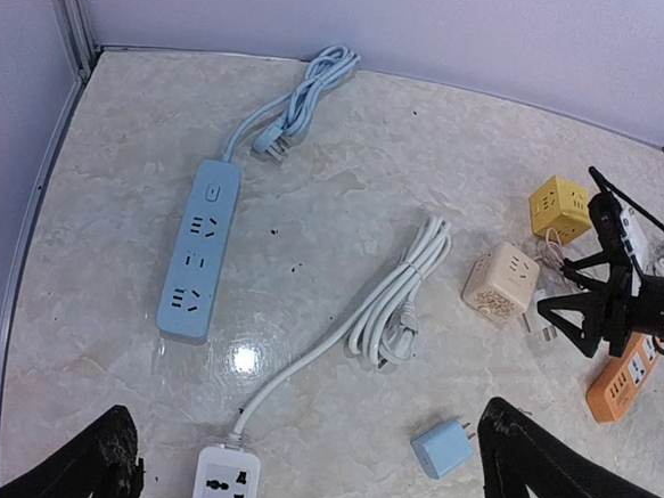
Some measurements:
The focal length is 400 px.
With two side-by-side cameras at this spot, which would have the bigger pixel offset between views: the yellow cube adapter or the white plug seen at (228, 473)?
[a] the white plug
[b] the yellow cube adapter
[a] the white plug
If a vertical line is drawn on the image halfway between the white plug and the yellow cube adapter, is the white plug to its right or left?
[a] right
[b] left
[b] left
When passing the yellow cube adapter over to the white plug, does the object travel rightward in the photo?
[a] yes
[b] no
[b] no
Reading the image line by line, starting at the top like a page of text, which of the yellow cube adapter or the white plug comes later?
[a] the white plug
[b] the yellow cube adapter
[a] the white plug
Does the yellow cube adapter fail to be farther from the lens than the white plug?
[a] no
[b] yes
[a] no
